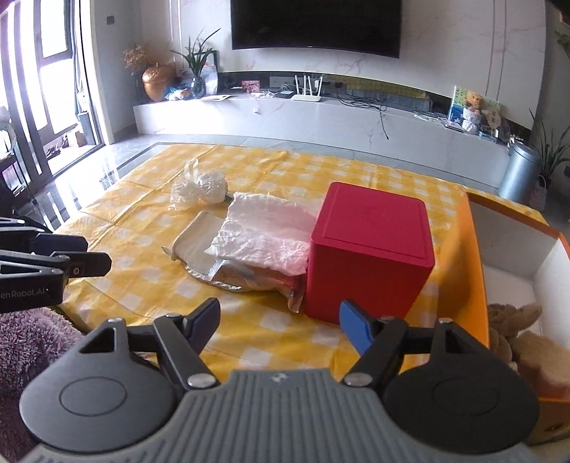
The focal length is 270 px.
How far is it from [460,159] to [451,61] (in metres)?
0.712

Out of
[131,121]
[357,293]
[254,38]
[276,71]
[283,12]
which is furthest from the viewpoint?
[131,121]

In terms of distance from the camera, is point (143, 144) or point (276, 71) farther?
point (143, 144)

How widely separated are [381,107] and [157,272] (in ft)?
5.797

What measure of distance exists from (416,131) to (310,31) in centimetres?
98.3

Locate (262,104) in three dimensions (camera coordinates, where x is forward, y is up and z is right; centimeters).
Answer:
(170.7, 95.3, -13.3)

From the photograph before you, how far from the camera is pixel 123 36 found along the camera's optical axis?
1.620 meters

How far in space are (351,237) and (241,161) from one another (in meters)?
0.461

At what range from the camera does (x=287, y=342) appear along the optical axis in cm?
28.3

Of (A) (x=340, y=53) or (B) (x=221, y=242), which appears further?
(A) (x=340, y=53)

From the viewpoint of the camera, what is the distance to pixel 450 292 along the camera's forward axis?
0.274 metres

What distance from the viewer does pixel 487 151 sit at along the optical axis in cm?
133.6

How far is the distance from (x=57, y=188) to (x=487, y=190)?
3.275 metres

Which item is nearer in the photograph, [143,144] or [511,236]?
[511,236]

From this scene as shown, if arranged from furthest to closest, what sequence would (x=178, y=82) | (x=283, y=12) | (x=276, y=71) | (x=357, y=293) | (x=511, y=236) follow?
(x=178, y=82) → (x=276, y=71) → (x=283, y=12) → (x=511, y=236) → (x=357, y=293)

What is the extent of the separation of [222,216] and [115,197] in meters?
0.297

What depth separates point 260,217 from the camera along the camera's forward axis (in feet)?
1.172

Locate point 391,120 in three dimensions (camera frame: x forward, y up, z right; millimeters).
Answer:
(1497, 770, 704)

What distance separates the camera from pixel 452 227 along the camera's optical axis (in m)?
0.345

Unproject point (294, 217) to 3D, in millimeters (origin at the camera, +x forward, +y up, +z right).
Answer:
(344, 30, 17)

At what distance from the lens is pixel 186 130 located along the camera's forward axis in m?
2.016

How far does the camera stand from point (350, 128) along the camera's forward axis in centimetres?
162.5

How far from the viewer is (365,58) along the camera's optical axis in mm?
1474
